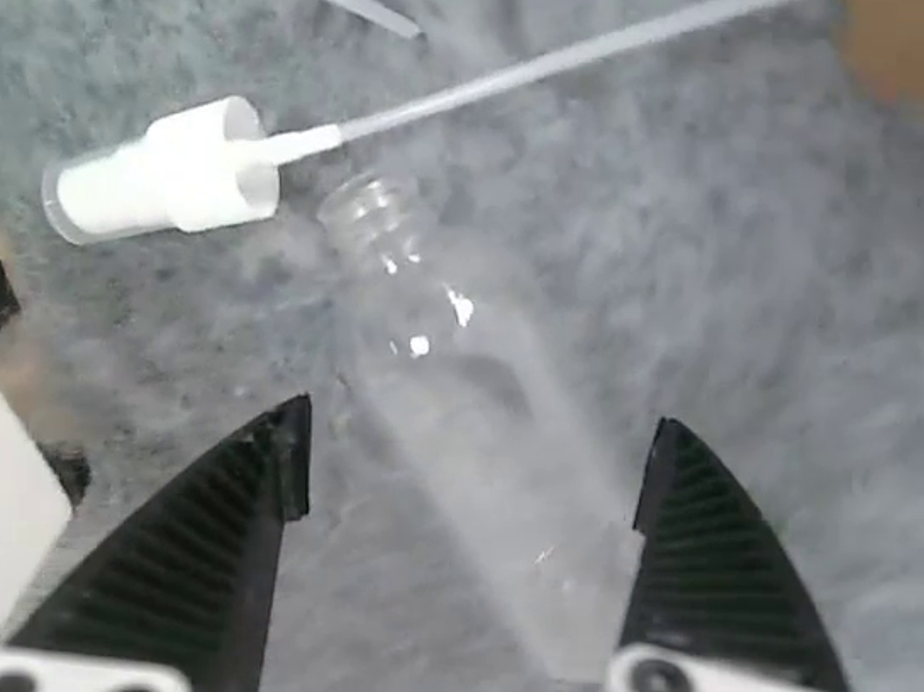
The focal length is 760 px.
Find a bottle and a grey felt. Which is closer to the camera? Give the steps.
Bottle: pixel (446, 363), depth ~ 18.2 cm
Grey felt: pixel (707, 194), depth ~ 16.1 cm
Comparison: 16.1 < 18.2
Closer to the camera: grey felt
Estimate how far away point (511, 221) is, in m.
0.166
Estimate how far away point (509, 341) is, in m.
0.178
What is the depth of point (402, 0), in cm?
14.9
